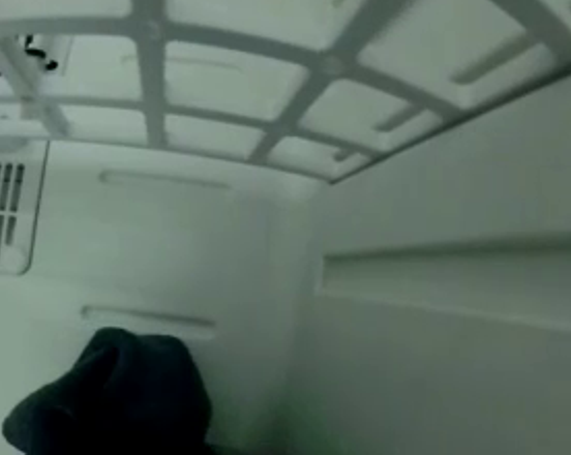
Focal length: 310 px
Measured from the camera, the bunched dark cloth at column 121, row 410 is 7.8 centimetres away.
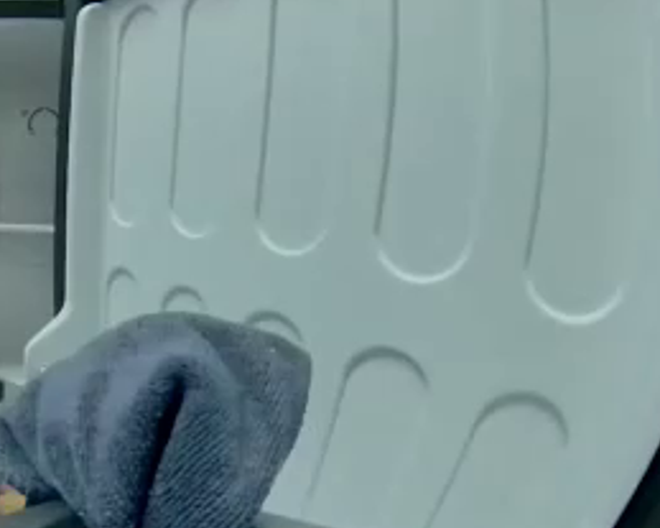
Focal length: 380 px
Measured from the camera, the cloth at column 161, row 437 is 7.3 centimetres away.
